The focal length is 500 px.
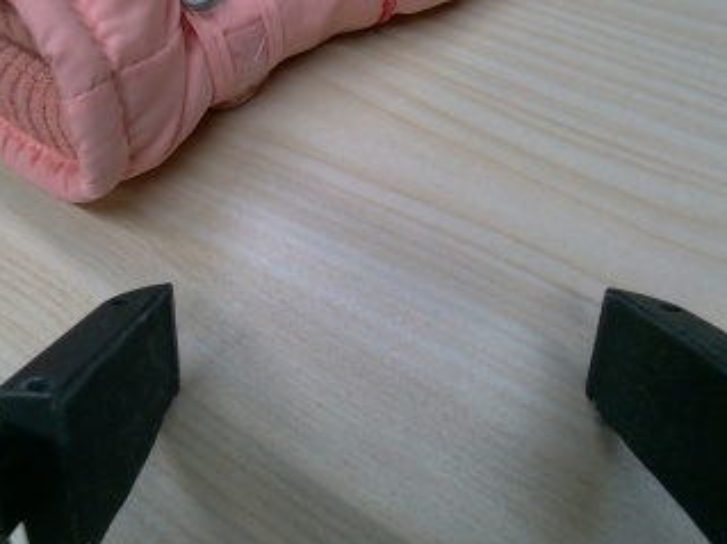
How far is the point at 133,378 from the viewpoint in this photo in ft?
0.22

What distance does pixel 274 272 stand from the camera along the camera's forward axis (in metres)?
0.11

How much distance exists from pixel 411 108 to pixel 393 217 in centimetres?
3.8

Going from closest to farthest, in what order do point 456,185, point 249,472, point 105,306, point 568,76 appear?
1. point 105,306
2. point 249,472
3. point 456,185
4. point 568,76

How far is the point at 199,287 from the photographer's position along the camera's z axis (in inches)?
4.36

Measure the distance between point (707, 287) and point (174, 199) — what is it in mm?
129

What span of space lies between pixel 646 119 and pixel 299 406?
124 millimetres

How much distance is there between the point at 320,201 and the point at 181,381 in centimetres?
5.4

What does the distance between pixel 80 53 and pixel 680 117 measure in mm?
151

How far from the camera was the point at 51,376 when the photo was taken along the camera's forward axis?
0.05 m

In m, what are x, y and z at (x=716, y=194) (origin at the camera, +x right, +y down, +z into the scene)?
(0.090, -0.020, 0.131)

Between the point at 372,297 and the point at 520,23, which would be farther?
the point at 520,23

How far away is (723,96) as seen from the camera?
14.9 centimetres

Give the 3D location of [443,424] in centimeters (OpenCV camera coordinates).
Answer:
(1.6, 3.1, 10.0)

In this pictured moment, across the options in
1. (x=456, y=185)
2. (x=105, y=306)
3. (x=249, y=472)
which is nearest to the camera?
(x=105, y=306)

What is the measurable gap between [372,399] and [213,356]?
35 mm

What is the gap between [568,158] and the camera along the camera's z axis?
0.443ft

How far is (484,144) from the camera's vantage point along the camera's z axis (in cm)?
13.6

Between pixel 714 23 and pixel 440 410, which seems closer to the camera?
pixel 440 410

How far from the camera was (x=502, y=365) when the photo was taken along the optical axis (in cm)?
10.7

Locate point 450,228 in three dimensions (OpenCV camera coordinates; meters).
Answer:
(0.021, -0.011, 0.122)

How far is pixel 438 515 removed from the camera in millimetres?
92

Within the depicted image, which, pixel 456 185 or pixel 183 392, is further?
pixel 456 185
